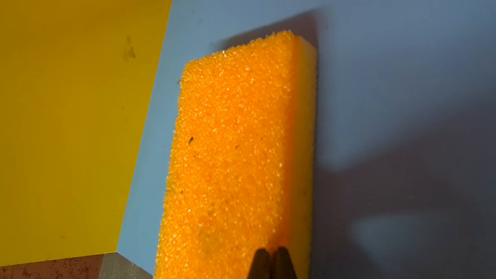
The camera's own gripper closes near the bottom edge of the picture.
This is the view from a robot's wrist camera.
The orange sponge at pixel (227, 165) sits four centimetres from the gripper's fingertips.
